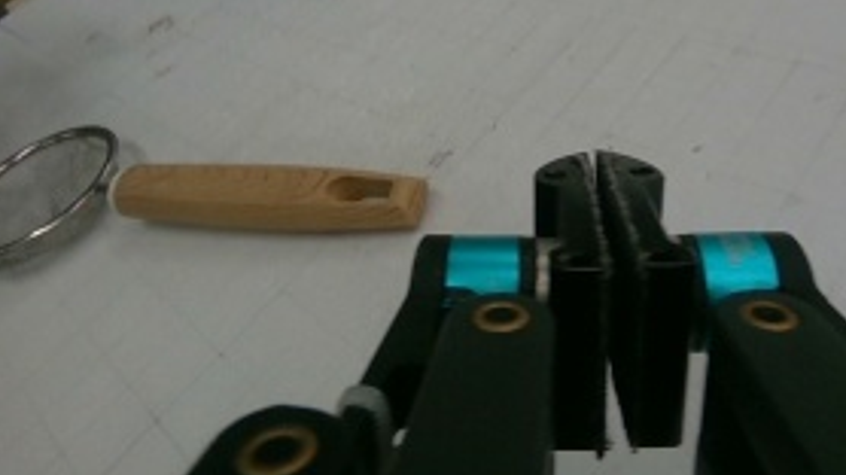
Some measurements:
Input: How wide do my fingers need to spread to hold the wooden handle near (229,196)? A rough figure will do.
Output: 2 cm, roughly.
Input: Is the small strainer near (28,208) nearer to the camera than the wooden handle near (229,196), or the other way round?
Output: Closer: the wooden handle
